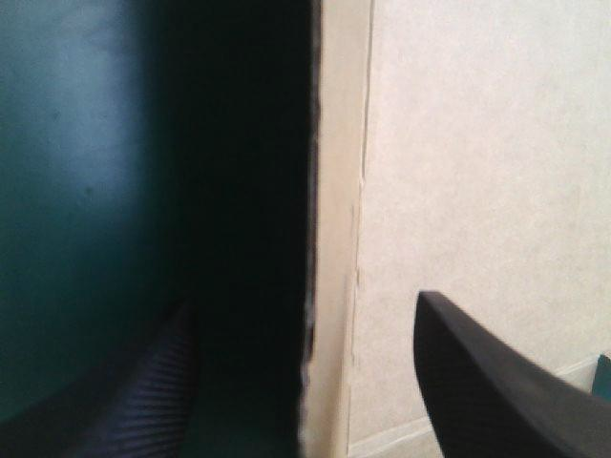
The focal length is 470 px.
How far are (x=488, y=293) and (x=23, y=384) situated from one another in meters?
0.190

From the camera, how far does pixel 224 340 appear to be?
15.5cm

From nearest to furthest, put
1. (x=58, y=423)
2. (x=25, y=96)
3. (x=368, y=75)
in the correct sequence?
1. (x=58, y=423)
2. (x=25, y=96)
3. (x=368, y=75)

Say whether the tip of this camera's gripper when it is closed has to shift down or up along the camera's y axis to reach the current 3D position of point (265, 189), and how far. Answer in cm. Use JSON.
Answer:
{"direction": "up", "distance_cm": 3.7}

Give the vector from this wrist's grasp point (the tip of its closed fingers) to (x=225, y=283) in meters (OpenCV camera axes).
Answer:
(-0.026, -0.006, 0.032)

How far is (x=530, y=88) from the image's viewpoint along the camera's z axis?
217mm

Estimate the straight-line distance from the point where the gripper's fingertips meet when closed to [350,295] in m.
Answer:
0.064

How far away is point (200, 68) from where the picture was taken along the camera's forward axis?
0.451 feet

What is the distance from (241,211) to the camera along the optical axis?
0.151 meters

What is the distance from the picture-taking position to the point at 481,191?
21.2 cm

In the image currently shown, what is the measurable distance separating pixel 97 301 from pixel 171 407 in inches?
1.99

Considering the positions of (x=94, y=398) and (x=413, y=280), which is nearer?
(x=94, y=398)

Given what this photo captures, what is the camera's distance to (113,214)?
0.437 ft

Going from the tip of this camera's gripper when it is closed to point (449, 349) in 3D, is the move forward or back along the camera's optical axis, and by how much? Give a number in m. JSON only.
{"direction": "back", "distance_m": 0.025}

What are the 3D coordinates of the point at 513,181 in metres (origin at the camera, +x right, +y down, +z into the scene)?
(0.099, -0.011, 0.222)

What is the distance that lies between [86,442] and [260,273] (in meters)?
0.096

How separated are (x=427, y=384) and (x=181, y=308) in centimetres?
5.9

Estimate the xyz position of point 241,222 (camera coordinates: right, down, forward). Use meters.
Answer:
(-0.019, 0.006, 0.152)

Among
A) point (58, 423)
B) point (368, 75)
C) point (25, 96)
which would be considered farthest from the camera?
point (368, 75)

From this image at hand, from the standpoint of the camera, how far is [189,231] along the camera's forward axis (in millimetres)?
144

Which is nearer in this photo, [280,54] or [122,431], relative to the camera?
[122,431]

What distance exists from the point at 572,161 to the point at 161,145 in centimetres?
20.8

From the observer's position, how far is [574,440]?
59mm

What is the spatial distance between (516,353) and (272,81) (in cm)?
10.2

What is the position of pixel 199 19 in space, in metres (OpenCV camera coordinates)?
(-0.029, -0.053, 0.135)

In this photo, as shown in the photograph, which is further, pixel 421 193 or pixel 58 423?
pixel 421 193

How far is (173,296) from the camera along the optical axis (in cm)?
14.5
